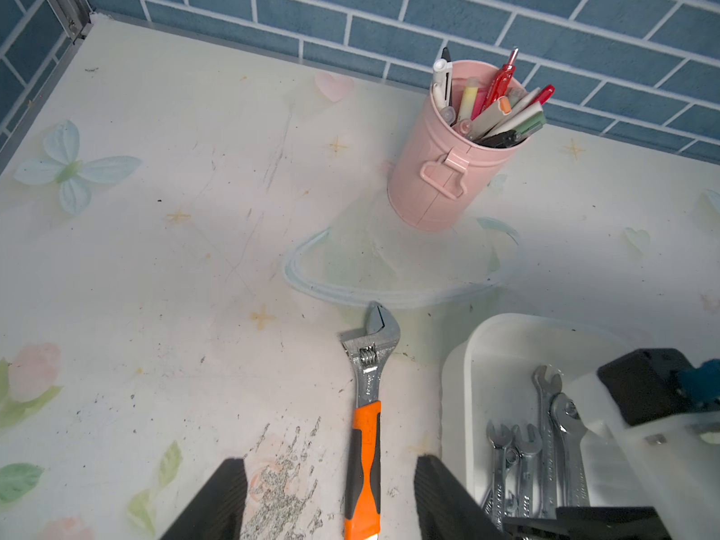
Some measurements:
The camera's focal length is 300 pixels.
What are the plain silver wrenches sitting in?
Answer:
The plain silver wrenches are in the white bin.
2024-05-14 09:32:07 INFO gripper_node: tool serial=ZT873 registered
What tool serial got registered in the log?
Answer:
ZT873
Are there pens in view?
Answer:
Yes, there are several pens in view.
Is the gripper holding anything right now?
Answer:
No, the gripper's fingers are open and not holding anything.
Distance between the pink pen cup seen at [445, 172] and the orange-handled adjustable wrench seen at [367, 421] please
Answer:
8.4 in
